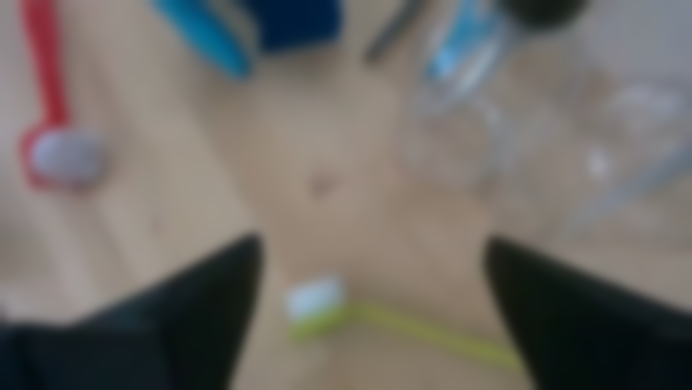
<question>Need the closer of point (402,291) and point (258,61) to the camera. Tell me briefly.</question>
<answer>The nearer to the camera, of point (402,291) and point (258,61), is point (402,291).</answer>
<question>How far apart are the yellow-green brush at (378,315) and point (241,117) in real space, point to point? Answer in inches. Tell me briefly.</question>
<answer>Taking depth into account, the yellow-green brush at (378,315) and point (241,117) are 7.0in apart.</answer>
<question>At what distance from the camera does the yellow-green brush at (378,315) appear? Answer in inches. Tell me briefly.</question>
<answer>The yellow-green brush at (378,315) is at a depth of 9.4in.</answer>
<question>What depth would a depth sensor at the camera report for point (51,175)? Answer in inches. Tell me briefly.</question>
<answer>Measured from the camera, point (51,175) is 9.6in away.</answer>
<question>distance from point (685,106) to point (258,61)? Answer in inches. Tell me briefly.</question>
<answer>Point (685,106) and point (258,61) sit about 12.8in from each other.</answer>
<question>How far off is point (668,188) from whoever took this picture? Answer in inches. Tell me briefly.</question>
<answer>The camera sees point (668,188) at a depth of 10.1in.</answer>
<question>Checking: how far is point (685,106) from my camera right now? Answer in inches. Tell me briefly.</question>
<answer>Point (685,106) has a depth from the camera of 10.5in.</answer>
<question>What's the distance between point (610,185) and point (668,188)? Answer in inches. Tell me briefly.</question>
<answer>A straight line from point (610,185) to point (668,188) would be 1.6in long.</answer>
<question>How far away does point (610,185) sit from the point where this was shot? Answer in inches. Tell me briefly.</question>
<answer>Point (610,185) appears at a camera distance of 10.1in.</answer>
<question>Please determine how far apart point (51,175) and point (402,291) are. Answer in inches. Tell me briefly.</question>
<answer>The vector from point (51,175) to point (402,291) has a length of 10.0in.</answer>
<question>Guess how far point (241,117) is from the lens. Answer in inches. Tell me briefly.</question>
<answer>Point (241,117) sits 10.9in from the camera.</answer>
